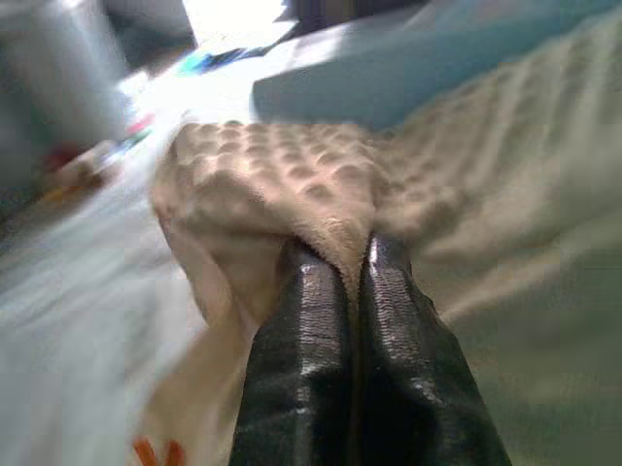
- point (x=503, y=368) camera depth: 0.082 metres.
- point (x=151, y=288) camera depth: 1.027 metres.
- point (x=294, y=325) camera depth: 0.062 metres.
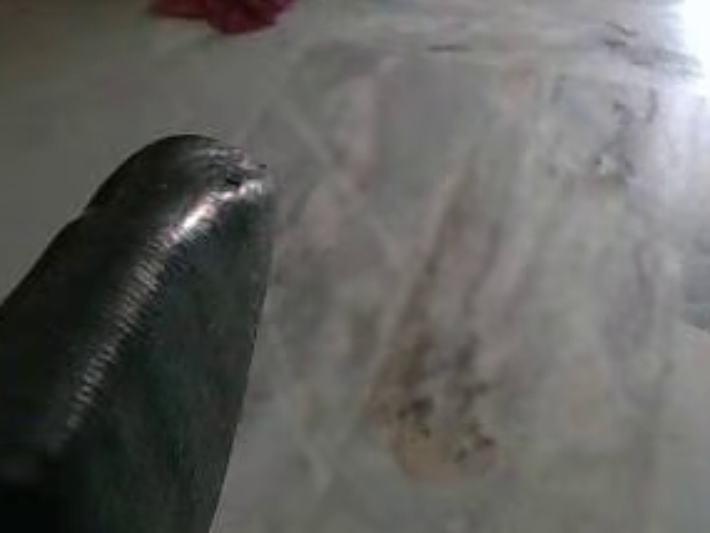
- point (x=362, y=509) camera depth: 1.057 metres.
- point (x=666, y=158) camera depth: 1.400 metres.
- point (x=310, y=320) camera depth: 1.231 metres.
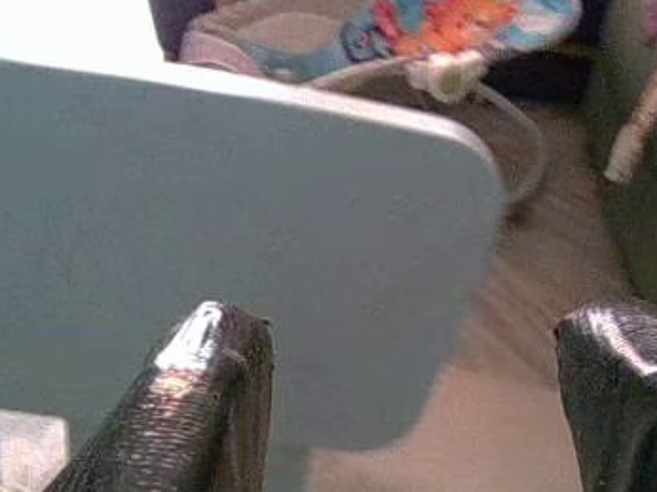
- point (x=247, y=285) camera depth: 0.384 metres.
- point (x=179, y=473) camera depth: 0.064 metres.
- point (x=217, y=378) camera depth: 0.076 metres.
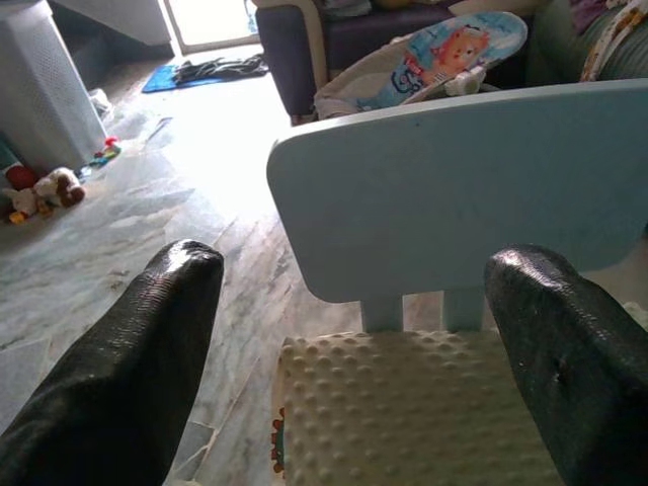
- point (x=251, y=278) camera depth: 1.119 metres.
- point (x=462, y=63) camera depth: 1.312 metres.
- point (x=367, y=455) camera depth: 0.363 metres.
